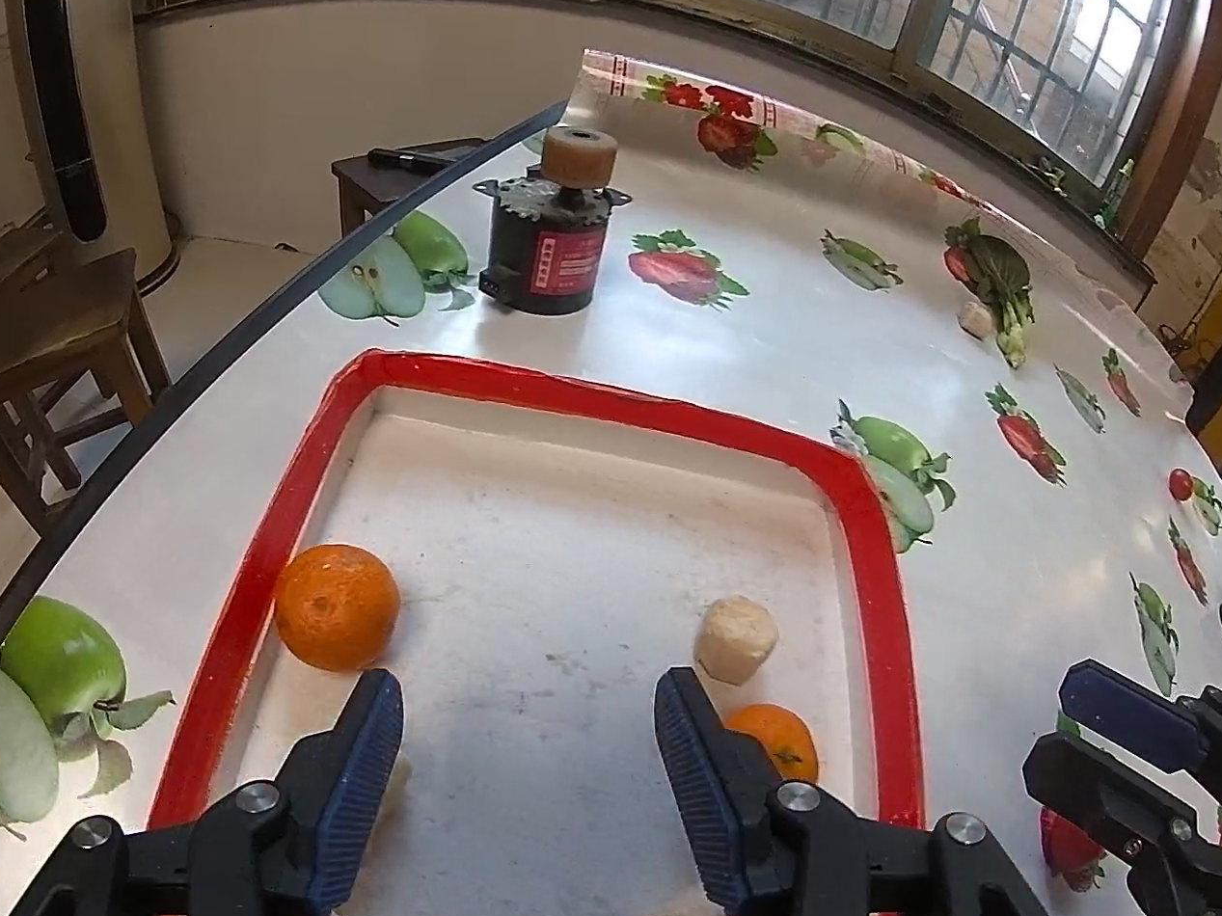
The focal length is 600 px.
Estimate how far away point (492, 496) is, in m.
0.212
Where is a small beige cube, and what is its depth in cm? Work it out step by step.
Location: (736, 637)
Endpoints: (715, 679), (754, 601)
Apparent span = √((754 - 715)² + (679 - 601)²) = 87 px
Real span ≈ 2.7 cm
Depth = focal length · real span / apparent span = 600 · 2.7 / 87 = 18.6 cm
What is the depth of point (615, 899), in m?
0.140
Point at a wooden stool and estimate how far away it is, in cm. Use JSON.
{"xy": [82, 320], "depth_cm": 67.3}
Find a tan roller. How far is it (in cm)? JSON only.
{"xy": [575, 154], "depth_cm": 22.2}
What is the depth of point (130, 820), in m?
0.131
